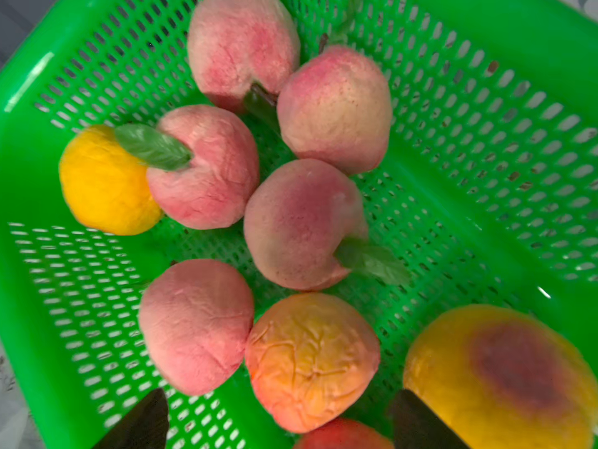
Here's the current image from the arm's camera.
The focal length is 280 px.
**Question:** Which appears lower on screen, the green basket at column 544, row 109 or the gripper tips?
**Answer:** The gripper tips.

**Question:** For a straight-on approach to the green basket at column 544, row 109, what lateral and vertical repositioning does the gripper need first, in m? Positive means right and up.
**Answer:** [+0.109, +0.083]

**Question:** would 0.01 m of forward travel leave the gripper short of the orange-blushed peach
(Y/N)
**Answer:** Y.

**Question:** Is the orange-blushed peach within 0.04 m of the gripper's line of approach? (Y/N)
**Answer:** Y.

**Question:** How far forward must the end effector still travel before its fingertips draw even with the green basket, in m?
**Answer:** 0.068

